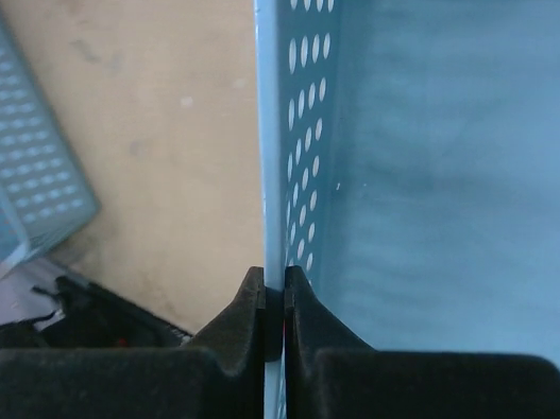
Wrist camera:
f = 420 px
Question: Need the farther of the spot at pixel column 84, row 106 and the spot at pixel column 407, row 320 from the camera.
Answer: the spot at pixel column 84, row 106

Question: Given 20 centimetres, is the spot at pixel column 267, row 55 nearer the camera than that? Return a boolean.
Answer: true

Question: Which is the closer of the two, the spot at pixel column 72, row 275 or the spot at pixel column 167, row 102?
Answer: the spot at pixel column 167, row 102

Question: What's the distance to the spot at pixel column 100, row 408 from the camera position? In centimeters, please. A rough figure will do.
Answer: approximately 3 centimetres

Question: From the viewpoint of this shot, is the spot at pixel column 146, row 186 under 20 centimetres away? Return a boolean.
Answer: false

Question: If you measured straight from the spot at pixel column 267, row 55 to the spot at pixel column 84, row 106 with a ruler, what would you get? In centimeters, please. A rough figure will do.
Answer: approximately 35 centimetres

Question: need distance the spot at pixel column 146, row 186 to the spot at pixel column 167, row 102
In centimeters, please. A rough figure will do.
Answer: approximately 9 centimetres

